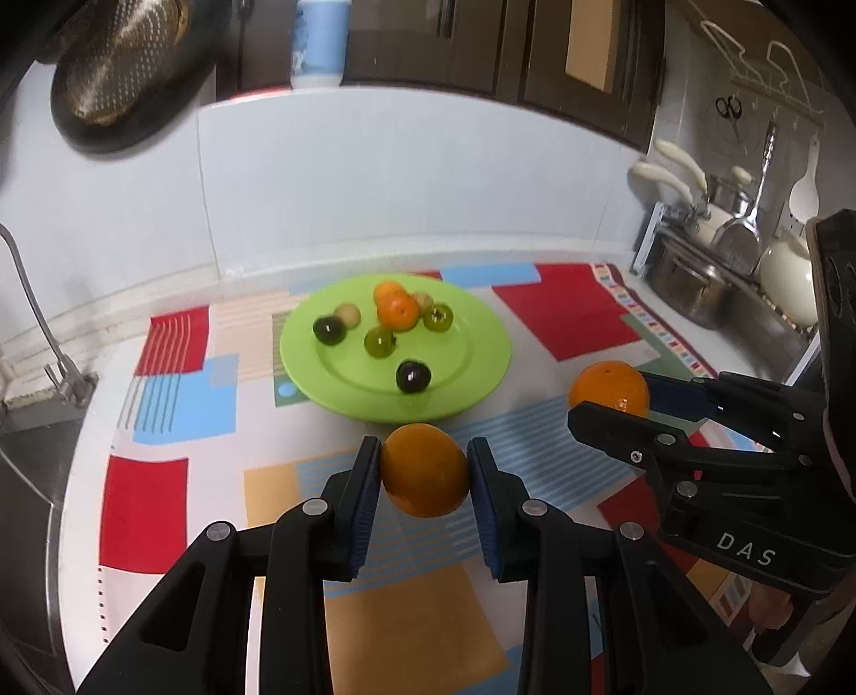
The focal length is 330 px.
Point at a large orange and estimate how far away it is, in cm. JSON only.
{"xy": [423, 466], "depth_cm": 10.6}
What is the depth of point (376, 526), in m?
0.185
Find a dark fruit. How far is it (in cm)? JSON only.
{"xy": [411, 375], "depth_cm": 25.3}
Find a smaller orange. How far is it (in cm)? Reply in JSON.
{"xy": [399, 310], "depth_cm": 30.5}
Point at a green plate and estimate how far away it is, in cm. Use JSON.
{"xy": [468, 358], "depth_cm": 29.6}
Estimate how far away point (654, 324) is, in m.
0.406
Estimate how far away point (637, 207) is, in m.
0.463
